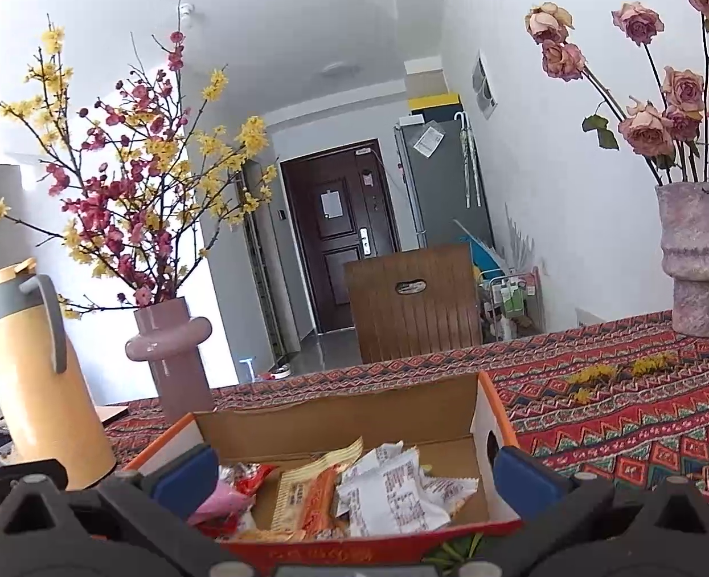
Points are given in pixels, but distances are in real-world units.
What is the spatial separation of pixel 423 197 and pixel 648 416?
2.873m

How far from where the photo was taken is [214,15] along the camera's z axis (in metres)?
2.332

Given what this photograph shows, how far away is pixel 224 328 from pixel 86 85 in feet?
7.751

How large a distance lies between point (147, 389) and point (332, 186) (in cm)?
308.5

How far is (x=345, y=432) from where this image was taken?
41.6cm

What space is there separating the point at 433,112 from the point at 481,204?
808 millimetres

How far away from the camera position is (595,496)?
68mm

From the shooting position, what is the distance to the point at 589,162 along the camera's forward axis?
1.137 meters

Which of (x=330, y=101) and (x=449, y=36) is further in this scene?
(x=330, y=101)

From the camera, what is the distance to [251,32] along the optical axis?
2.692 m

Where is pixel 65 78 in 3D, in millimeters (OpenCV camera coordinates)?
(-437, -342, 481)

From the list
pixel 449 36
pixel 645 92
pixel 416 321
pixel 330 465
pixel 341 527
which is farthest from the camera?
pixel 449 36

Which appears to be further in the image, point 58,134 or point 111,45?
point 111,45

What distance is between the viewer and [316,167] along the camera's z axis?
482.1 centimetres

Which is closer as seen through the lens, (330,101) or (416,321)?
(416,321)

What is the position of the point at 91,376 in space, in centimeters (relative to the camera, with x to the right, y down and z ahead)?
(-214.6, 63.8, 291.8)

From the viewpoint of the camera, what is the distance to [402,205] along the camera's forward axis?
472.9 cm

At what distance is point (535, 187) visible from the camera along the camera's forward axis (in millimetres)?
1774

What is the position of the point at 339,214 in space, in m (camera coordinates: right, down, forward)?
(-0.173, -0.869, 4.938)

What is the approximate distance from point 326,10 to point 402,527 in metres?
3.162

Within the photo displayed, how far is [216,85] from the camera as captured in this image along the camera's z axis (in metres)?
0.617

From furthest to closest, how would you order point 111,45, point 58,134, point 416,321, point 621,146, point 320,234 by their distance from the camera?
point 320,234, point 111,45, point 416,321, point 621,146, point 58,134

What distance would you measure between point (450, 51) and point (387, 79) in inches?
51.03
